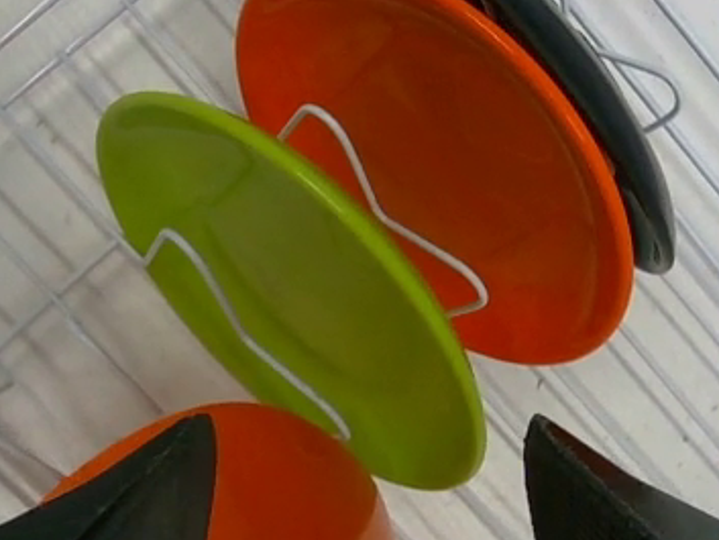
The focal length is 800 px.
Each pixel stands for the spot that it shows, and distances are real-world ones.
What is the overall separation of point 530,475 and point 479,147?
11.4cm

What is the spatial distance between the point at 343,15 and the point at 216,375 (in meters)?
0.151

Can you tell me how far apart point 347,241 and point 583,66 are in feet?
0.231

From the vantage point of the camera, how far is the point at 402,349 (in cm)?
20.6

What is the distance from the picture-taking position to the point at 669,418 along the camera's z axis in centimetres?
34.6

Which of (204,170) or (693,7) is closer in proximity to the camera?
(204,170)

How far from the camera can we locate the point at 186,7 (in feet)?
1.045

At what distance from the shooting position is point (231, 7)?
12.65 inches

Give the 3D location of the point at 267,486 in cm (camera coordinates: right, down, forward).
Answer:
(-2.4, 5.6, 20.7)

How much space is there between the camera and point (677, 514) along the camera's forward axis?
0.307 feet

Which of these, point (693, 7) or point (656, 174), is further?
point (693, 7)

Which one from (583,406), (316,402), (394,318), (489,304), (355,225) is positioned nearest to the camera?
(355,225)

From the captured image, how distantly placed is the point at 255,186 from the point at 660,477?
241 mm

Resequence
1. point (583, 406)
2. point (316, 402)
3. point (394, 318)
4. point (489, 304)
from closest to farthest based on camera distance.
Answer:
point (394, 318)
point (316, 402)
point (489, 304)
point (583, 406)

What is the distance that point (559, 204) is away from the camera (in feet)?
0.712

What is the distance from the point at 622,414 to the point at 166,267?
0.664 feet

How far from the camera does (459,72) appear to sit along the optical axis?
21.3 cm

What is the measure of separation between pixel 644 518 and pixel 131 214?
0.212 m

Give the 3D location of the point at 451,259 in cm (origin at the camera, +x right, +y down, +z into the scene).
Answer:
(2.8, -0.3, 24.2)

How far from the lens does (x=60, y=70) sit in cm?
30.8

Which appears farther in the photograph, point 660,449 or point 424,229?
point 660,449

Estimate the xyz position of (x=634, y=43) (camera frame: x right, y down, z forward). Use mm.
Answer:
(120, -98, 350)

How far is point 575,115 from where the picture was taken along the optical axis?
7.40 inches
